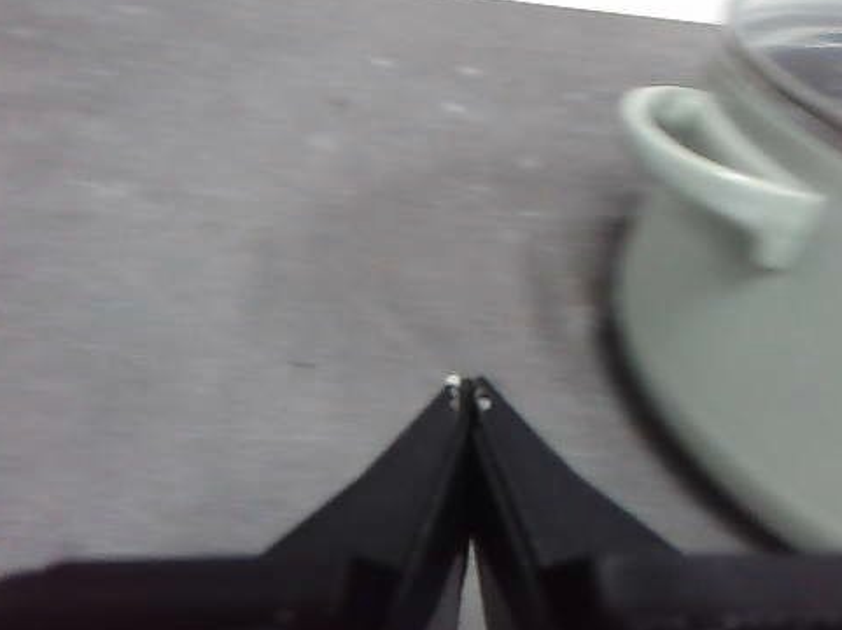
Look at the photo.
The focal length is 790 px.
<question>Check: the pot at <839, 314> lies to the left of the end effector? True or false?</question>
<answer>false</answer>
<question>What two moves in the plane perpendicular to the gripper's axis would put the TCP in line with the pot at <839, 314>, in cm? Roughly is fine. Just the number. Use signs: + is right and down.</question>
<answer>[10, 2]</answer>
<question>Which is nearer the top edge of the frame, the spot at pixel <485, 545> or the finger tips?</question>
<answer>the finger tips</answer>
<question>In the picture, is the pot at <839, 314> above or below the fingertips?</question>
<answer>above</answer>
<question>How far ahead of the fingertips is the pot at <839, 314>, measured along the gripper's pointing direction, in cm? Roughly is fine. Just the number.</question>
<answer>8</answer>
